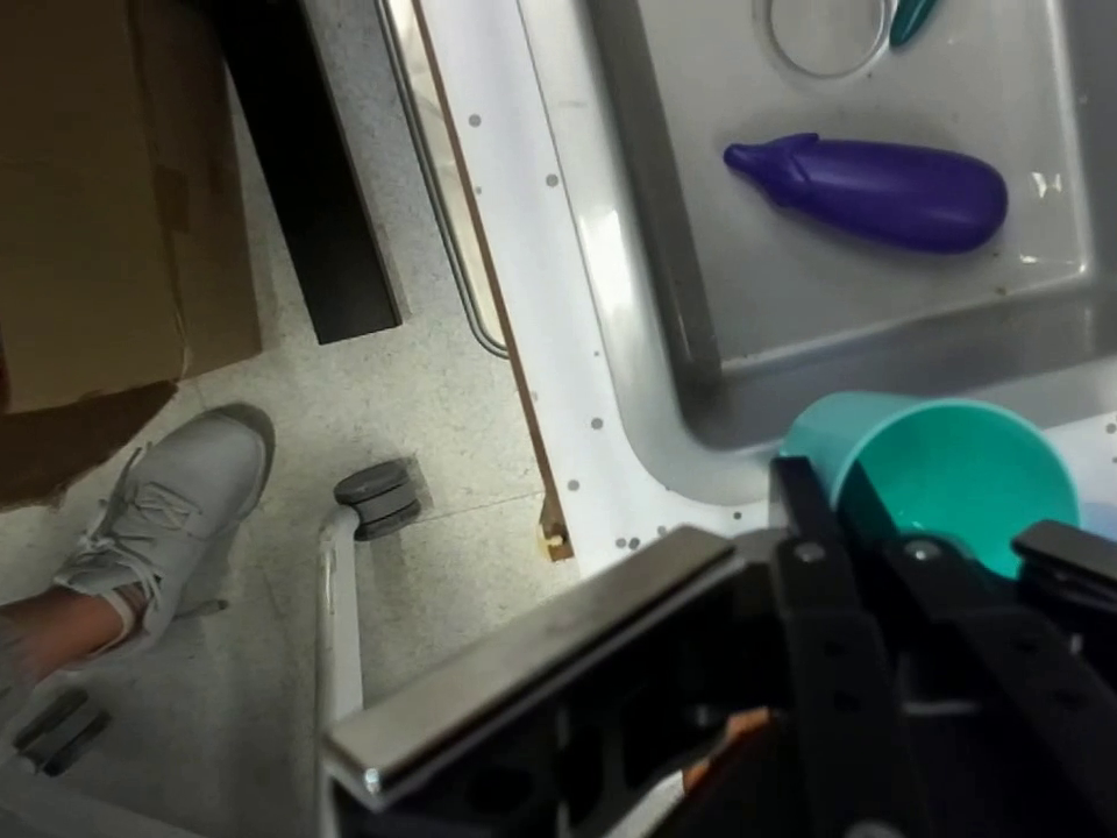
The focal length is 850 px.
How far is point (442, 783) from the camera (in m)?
0.08
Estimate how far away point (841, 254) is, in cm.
26.9
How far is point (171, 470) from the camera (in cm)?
71.2
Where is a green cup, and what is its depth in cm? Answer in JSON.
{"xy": [962, 469], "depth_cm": 18.3}
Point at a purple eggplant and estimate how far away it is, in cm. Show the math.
Position in the image: (911, 196)
Edge pixels: (733, 169), (1006, 212)
Size in pixels = √((1006 - 733)² + (212 - 169)²) = 276 px
Actual size ≈ 8.2 cm
Depth = focal length × actual size / size in pixels = 850 × 8.2 / 276 = 25.3 cm
